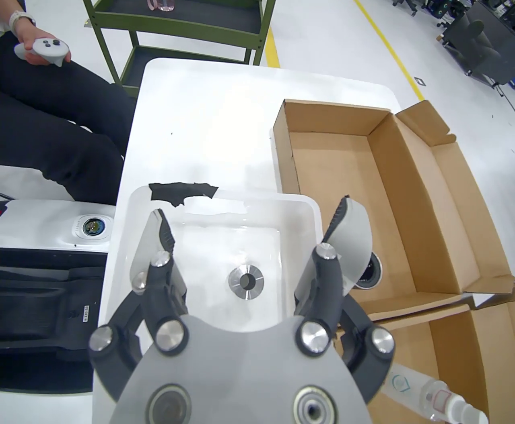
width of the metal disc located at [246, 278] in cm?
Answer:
3.9cm.
